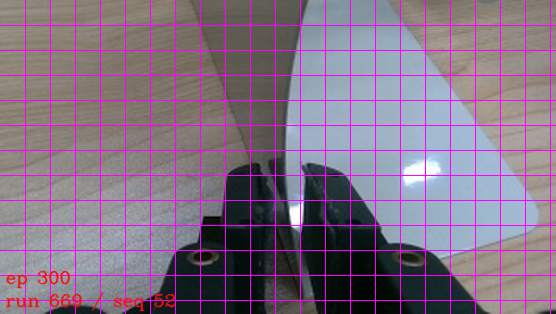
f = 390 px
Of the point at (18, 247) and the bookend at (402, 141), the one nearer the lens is the point at (18, 247).
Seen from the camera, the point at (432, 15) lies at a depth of 18.6 cm.
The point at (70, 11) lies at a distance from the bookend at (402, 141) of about 14.0 cm.
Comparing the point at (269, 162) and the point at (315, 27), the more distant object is the point at (315, 27).
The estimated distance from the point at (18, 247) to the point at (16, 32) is 9.1 cm.
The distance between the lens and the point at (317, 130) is 13.7 cm.
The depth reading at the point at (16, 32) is 14.2 cm.
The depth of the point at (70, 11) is 15.3 cm.
